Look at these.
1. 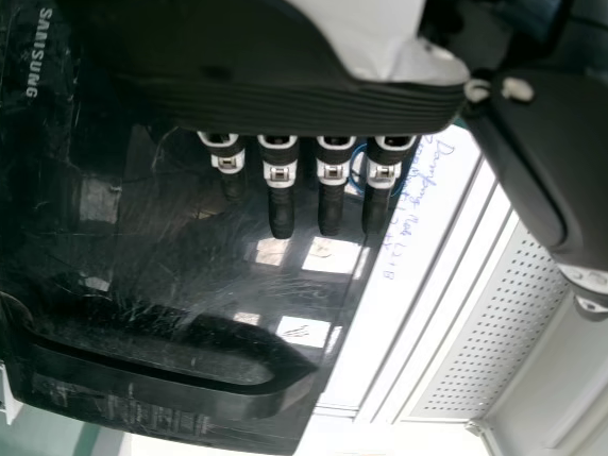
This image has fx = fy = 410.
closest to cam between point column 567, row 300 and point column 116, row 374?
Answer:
Point column 116, row 374.
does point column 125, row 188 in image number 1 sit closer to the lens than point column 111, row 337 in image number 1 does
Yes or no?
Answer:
Yes.
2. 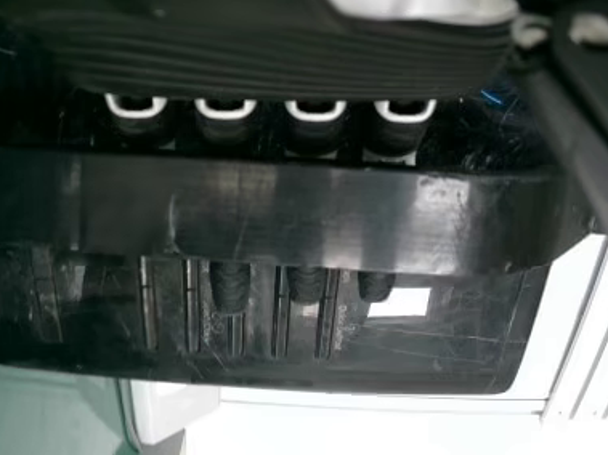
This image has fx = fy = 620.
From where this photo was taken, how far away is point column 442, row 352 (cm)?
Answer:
~22.7 centimeters.
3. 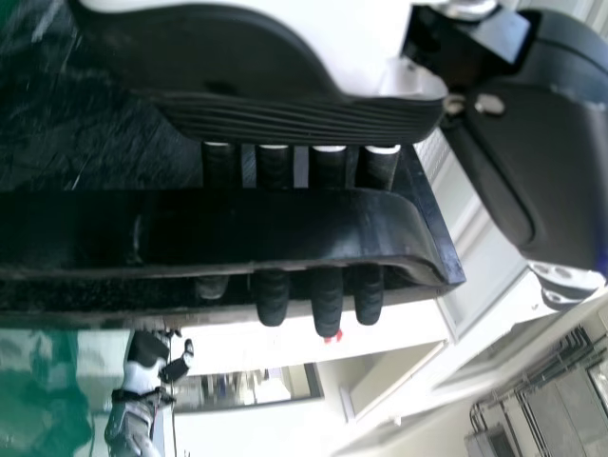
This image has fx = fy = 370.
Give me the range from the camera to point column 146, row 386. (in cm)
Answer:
~45.4 centimeters.
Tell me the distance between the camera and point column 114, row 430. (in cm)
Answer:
~38.6 centimeters.
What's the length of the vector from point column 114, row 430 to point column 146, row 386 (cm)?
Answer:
~8.1 centimeters.
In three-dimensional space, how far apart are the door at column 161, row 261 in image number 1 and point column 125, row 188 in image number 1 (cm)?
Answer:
~4.4 centimeters.
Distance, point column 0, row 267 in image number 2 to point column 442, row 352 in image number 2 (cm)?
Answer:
~16.5 centimeters.
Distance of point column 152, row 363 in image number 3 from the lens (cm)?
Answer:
~49.7 centimeters.
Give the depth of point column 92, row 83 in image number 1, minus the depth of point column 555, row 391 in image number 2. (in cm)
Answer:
-52.5 centimeters.
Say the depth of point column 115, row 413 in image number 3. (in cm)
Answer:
~41.2 centimeters.
